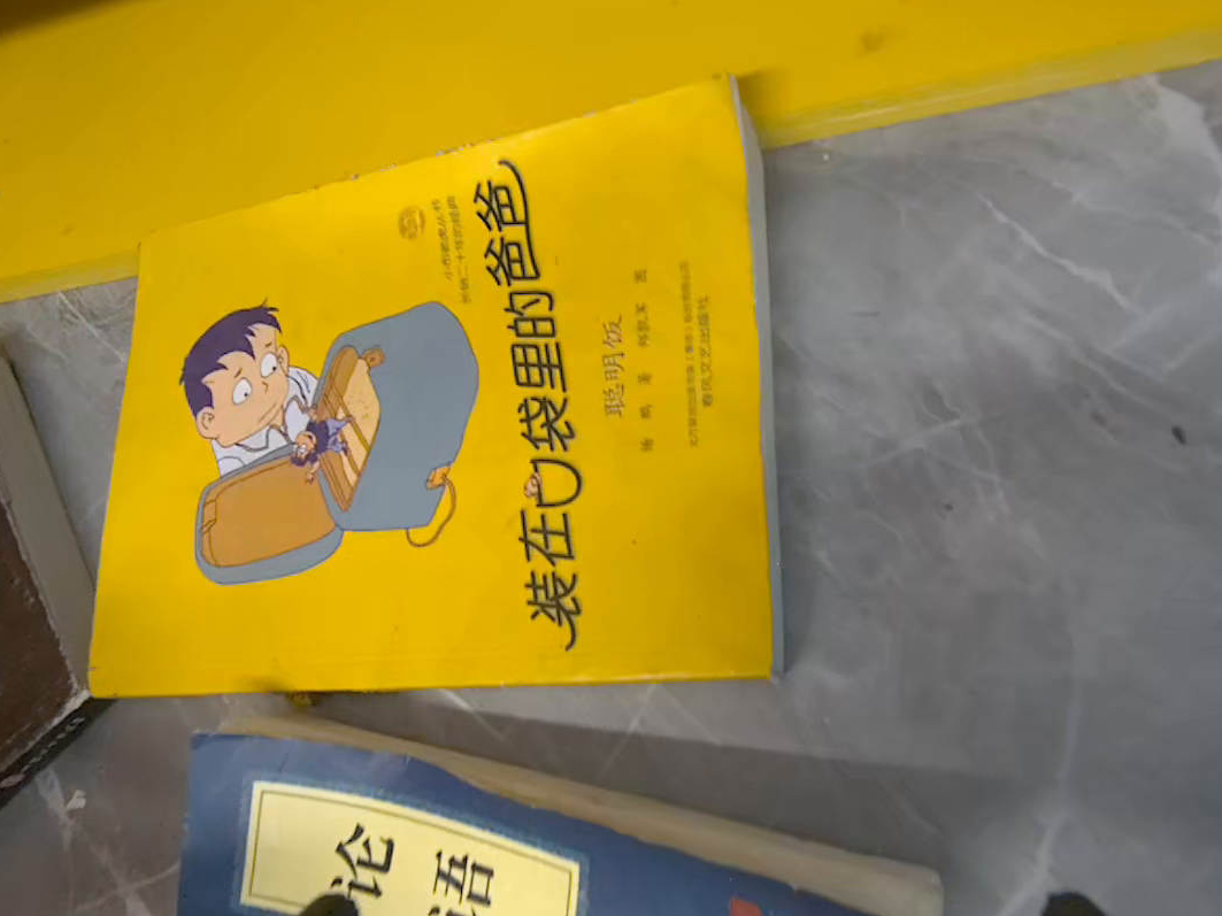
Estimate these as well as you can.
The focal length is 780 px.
In the real world, how wide is the yellow book @ (448, 430)? -> 5.6 in
Depth-wise, the yellow book @ (448, 430) or the yellow title label @ (471, 899): which comes first? -> the yellow title label
